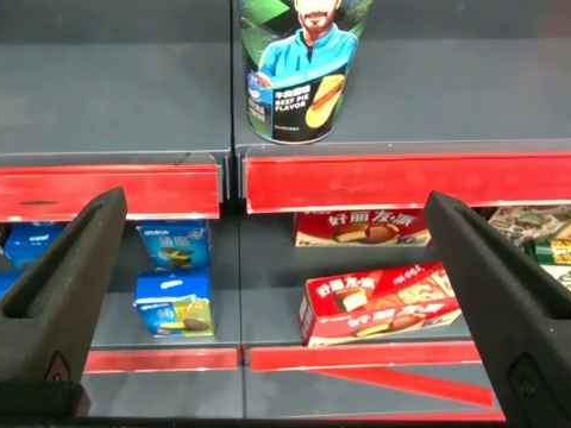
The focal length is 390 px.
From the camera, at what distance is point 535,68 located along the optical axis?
355 mm

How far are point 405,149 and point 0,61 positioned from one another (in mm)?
336

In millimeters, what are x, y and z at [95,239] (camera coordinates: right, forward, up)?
(-48, 93, -6)

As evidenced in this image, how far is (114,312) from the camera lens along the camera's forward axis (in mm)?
612

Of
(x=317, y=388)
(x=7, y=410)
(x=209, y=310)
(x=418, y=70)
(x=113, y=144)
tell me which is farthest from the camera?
(x=317, y=388)

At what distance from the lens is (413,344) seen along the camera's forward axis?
0.64m

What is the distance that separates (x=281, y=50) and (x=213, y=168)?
0.09 m

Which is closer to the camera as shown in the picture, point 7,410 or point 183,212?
point 7,410

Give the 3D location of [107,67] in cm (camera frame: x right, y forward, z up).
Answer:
(-14.5, 30.3, 12.0)

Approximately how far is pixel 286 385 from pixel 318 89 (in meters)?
0.63

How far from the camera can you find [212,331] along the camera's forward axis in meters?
0.60

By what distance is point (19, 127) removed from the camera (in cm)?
25.8

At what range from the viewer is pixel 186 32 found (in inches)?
13.23

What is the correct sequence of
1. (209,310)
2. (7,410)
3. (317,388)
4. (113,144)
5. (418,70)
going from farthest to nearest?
(317,388) → (209,310) → (418,70) → (113,144) → (7,410)

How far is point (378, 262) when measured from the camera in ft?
2.33

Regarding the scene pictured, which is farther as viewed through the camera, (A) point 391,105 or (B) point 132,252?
(B) point 132,252

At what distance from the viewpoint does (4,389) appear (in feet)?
0.18

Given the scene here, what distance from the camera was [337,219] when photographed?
2.178 feet

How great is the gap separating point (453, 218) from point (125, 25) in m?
0.34

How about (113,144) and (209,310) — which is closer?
(113,144)

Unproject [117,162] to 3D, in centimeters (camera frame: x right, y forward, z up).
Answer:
(-11.8, 26.3, 3.6)

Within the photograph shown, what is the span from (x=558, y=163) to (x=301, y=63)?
0.696ft

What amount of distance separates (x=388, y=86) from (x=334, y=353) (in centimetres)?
44.8
